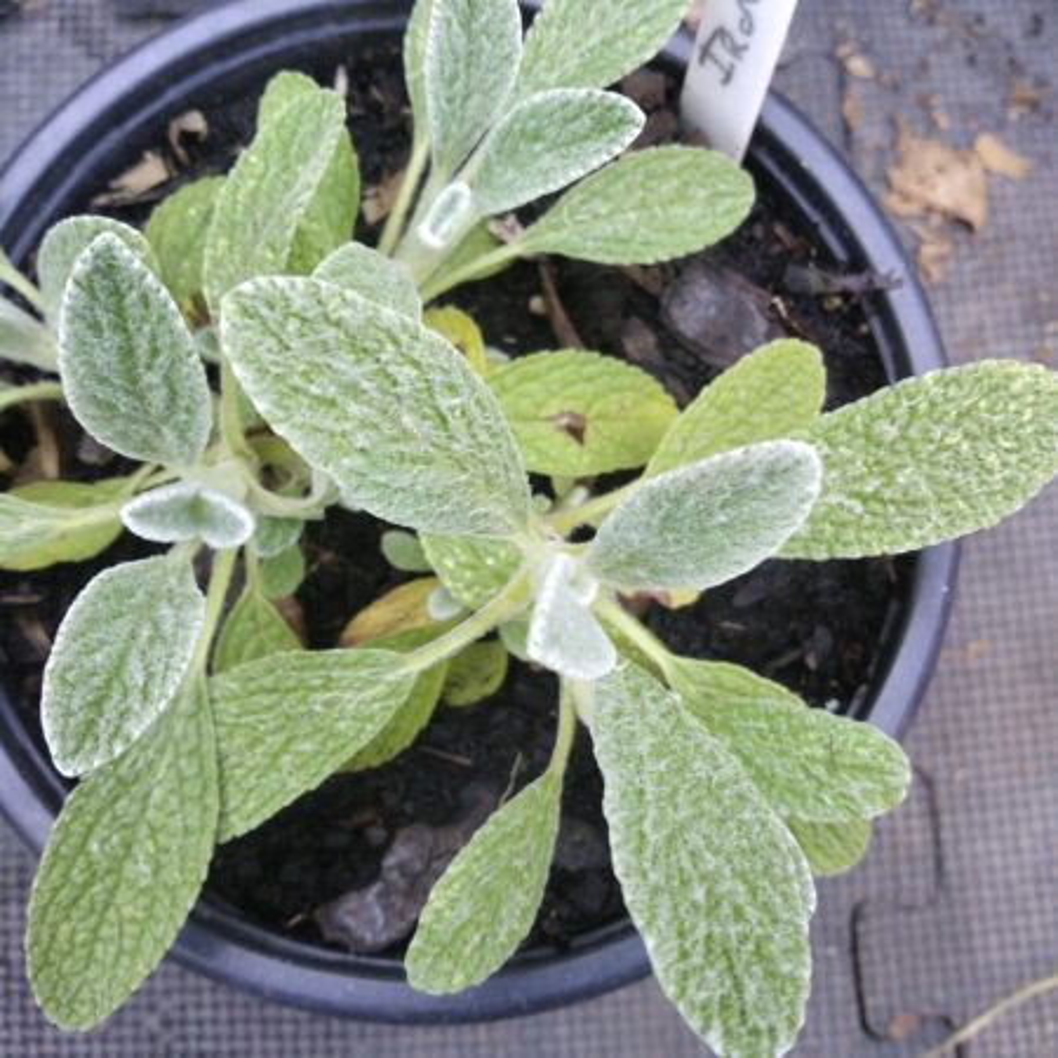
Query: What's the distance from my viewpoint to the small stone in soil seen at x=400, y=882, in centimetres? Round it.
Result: The small stone in soil seen at x=400, y=882 sits about 39cm away.
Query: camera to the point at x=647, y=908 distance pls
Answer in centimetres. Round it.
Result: About 29cm from the camera.
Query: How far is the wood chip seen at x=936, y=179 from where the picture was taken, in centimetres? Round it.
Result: It's 49cm away.
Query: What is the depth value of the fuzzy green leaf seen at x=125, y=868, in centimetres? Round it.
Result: The camera is 32cm from the fuzzy green leaf seen at x=125, y=868.
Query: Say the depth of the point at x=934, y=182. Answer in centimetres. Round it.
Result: Looks like 49cm.
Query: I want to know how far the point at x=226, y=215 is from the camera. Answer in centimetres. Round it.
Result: The depth is 31cm.
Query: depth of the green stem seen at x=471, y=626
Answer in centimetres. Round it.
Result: About 33cm.
